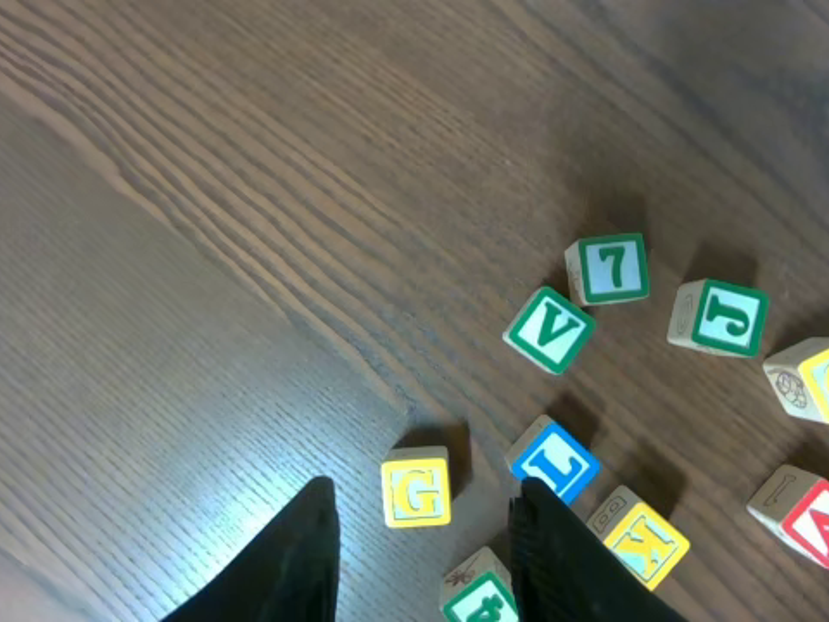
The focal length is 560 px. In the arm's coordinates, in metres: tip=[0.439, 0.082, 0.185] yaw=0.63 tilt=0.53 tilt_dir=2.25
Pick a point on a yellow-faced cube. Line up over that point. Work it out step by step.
Yellow-faced cube: at (413, 467)
Going straight down, the gripper lands at: (429, 406)
Gap right in the image ~ -0.007 m
Gap up in the image ~ -0.025 m
Image right, in the arm's axes = (cos(yaw), sin(yaw)) = (cos(0.63), sin(0.63)) = (0.808, 0.589)
Image up, in the arm's axes = (-sin(yaw), cos(yaw)) = (-0.589, 0.808)
Move = gap right * image right + gap up * image up = -0.007 * (0.808, 0.589) + (-0.025) * (-0.589, 0.808) = (0.009, -0.024) m
Goal = tip + move = (0.439, 0.082) + (0.009, -0.024) = (0.448, 0.058) m
Length of the move = sqrt(0.009**2 + (-0.024)**2) = 0.026 m
Lined up to begin with (within 0.02 m)? 0.026 >= 0.02, so no
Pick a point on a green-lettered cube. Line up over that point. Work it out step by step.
Green-lettered cube: at (551, 327)
Going straight down, the gripper lands at: (429, 406)
Gap right in the image ~ 0.055 m
Gap up in the image ~ 0.039 m
Image right, in the arm's axes = (cos(yaw), sin(yaw)) = (cos(0.63), sin(0.63)) = (0.808, 0.589)
Image up, in the arm's axes = (-sin(yaw), cos(yaw)) = (-0.589, 0.808)
Move = gap right * image right + gap up * image up = 0.055 * (0.808, 0.589) + 0.039 * (-0.589, 0.808) = (0.021, 0.064) m
Goal = tip + move = (0.439, 0.082) + (0.021, 0.064) = (0.460, 0.146) m
Length of the move = sqrt(0.021**2 + 0.064**2) = 0.067 m
Lined up to begin with (within 0.02 m)? 0.067 >= 0.02, so no
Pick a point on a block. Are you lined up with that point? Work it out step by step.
Block: at (821, 372)
Going straight down, the gripper lands at: (429, 406)
Gap right in the image ~ 0.175 m
Gap up in the image ~ 0.020 m
Image right, in the arm's axes = (cos(yaw), sin(yaw)) = (cos(0.63), sin(0.63)) = (0.808, 0.589)
Image up, in the arm's axes = (-sin(yaw), cos(yaw)) = (-0.589, 0.808)
Move = gap right * image right + gap up * image up = 0.175 * (0.808, 0.589) + 0.020 * (-0.589, 0.808) = (0.130, 0.119) m
Goal = tip + move = (0.439, 0.082) + (0.130, 0.119) = (0.569, 0.201) m
Length of the move = sqrt(0.130**2 + 0.119**2) = 0.176 m
Lined up (within 0.02 m)? 0.176 >= 0.02, so no
